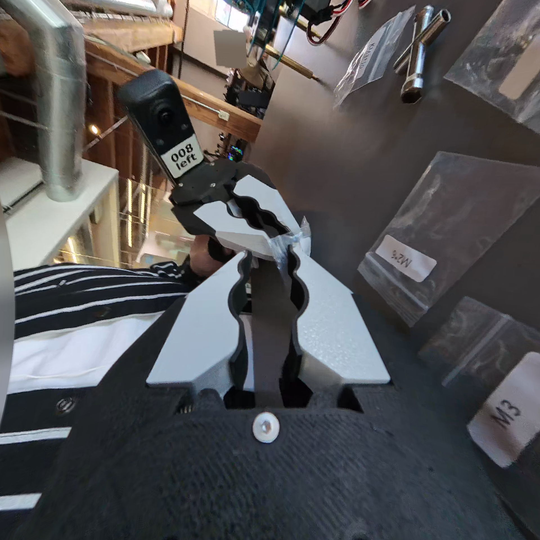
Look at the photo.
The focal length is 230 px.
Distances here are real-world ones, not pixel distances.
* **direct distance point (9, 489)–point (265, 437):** 192 mm
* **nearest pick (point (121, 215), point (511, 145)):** Point (511, 145)
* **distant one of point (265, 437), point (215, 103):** Point (215, 103)
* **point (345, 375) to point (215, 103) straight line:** 3665 mm
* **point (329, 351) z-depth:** 71 mm
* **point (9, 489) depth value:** 132 mm
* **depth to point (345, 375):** 65 mm
